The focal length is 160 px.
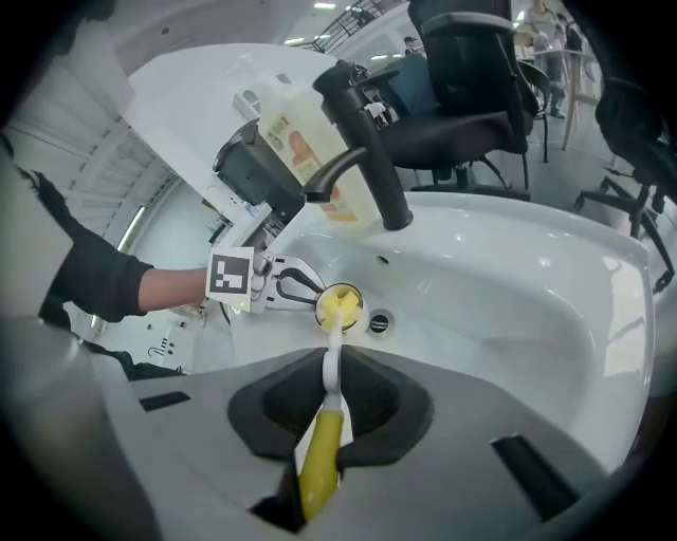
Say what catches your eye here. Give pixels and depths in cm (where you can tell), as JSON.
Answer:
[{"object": "drain", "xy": [379, 322], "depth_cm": 29.0}, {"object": "brush", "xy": [321, 465]}, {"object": "office chair", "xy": [465, 85]}]

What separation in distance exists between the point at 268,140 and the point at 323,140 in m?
0.09

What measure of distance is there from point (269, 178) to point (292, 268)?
1285 millimetres

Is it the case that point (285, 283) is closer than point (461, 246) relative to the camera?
No

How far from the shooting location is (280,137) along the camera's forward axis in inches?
6.81

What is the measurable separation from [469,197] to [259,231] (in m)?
1.00

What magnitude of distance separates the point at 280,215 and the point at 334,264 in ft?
4.00

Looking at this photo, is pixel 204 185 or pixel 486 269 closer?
pixel 486 269

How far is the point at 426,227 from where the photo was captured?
0.633 feet

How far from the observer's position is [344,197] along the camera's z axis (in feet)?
0.72

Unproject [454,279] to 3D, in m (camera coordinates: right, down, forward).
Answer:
(0.137, 0.013, 0.163)

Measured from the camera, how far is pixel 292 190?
1322mm

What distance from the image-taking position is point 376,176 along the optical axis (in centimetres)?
17.0

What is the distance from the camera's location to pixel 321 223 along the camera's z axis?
37.3 centimetres

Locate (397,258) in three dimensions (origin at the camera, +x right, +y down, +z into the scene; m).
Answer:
(0.085, -0.014, 0.217)

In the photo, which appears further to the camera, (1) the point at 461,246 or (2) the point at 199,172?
(2) the point at 199,172

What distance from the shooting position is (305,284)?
29.5 cm

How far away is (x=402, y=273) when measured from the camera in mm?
229
